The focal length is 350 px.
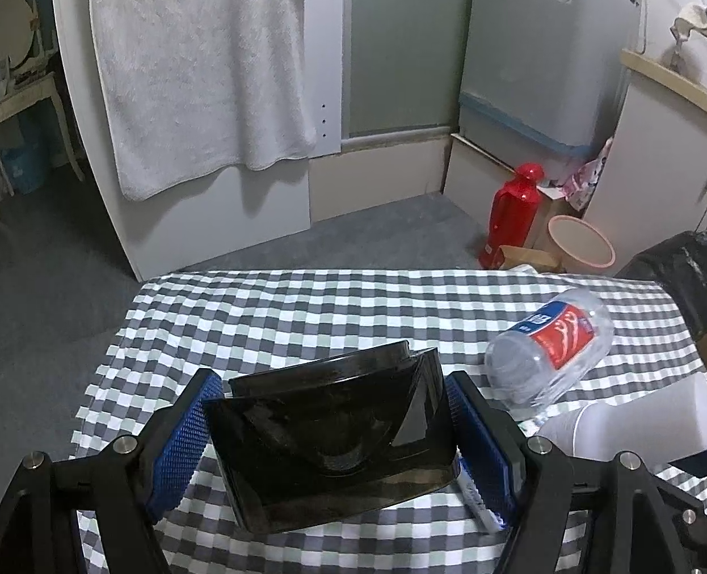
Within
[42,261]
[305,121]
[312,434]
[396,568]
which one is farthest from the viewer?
[42,261]

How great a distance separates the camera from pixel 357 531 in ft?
0.528

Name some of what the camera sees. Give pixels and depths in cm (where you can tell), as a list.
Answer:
- checkered tablecloth [288, 315]: 26.3 cm
- pink basin [580, 241]: 89.1 cm
- glossy black container [333, 439]: 9.4 cm
- red thermos [515, 212]: 91.6 cm
- white towel [197, 37]: 58.9 cm
- black bag [685, 269]

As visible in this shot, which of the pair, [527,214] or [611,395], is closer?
[611,395]

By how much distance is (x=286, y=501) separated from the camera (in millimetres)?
90

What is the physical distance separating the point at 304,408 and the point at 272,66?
34.60 inches

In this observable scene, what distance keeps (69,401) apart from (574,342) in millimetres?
1087

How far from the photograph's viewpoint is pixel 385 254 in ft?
3.674

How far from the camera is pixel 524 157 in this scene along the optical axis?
96.1 centimetres

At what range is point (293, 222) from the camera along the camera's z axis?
1.140 metres

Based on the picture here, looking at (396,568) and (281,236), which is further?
(281,236)

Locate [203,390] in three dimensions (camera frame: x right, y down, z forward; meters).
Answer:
(-0.048, 0.034, 0.103)

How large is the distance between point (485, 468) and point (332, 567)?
0.127m

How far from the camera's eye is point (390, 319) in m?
0.264

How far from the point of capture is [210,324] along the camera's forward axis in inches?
9.79

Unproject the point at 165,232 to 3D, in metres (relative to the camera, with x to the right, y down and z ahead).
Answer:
(-0.553, -0.160, 0.921)

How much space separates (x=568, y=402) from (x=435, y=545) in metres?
0.142

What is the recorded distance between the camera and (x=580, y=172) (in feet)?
2.875
